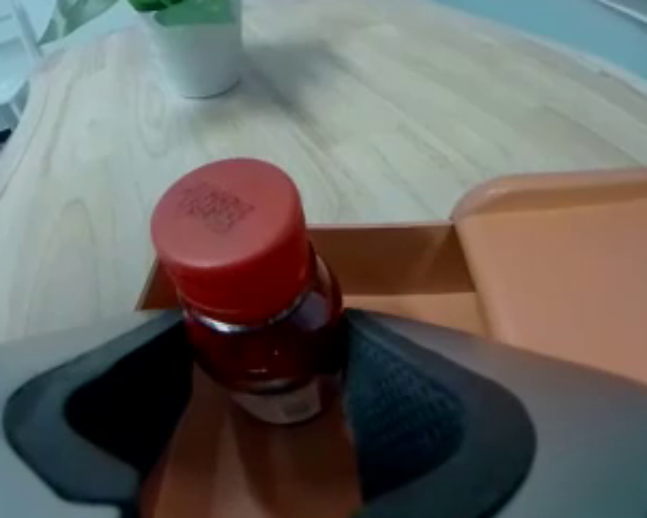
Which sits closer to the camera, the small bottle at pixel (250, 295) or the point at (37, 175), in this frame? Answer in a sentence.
It's the small bottle at pixel (250, 295).

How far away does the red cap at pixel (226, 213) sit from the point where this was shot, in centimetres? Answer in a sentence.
It's 7.2 cm away.

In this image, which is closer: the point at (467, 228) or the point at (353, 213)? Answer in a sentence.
It looks like the point at (467, 228) is nearer.

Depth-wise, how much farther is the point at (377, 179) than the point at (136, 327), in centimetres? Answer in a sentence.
Depth difference is 12.7 cm.

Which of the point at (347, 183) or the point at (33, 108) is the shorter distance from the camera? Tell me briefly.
The point at (347, 183).

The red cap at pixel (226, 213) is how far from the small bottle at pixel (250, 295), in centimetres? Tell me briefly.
Estimated: 2.0 cm.

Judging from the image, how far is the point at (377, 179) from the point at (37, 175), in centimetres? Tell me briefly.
Roughly 28.9 cm.

